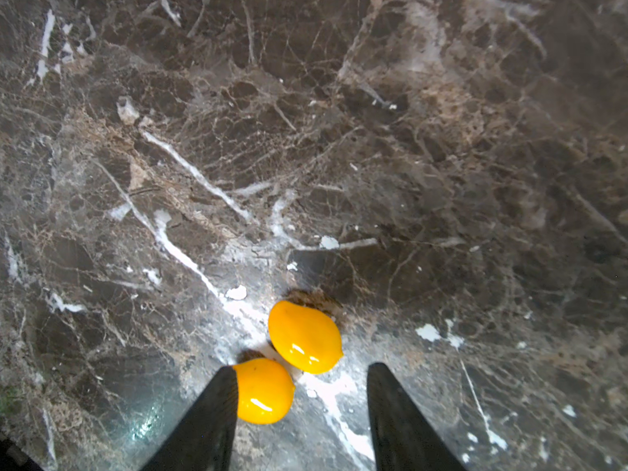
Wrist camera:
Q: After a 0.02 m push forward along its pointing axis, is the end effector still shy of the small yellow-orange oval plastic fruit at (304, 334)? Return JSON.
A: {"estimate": true}
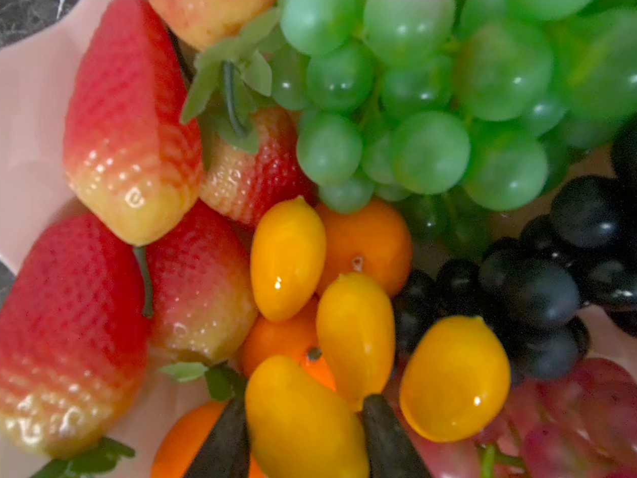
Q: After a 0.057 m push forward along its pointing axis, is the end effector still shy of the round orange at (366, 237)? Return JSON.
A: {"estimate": false}
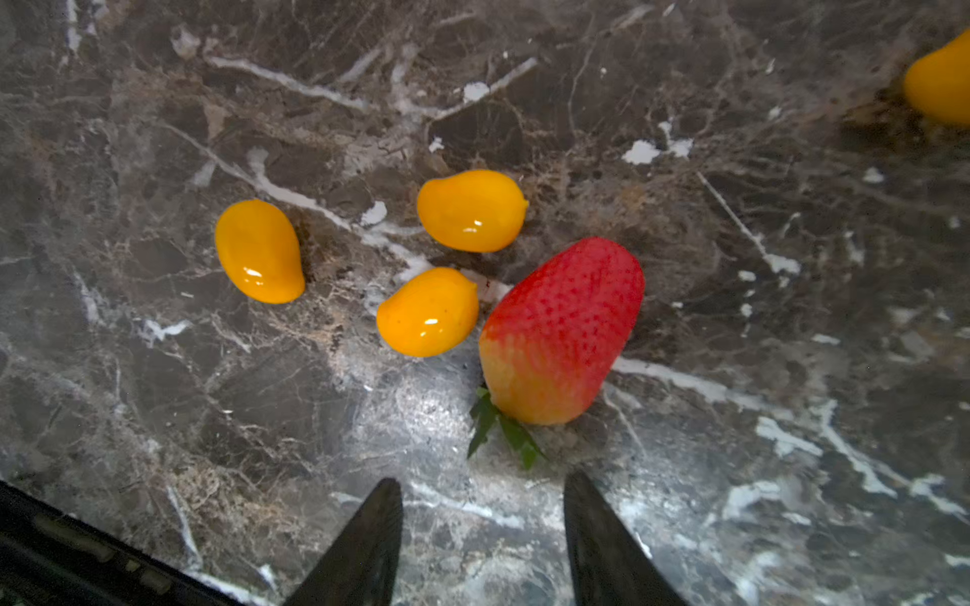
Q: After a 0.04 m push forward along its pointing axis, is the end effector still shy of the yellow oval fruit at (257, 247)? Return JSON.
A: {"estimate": true}
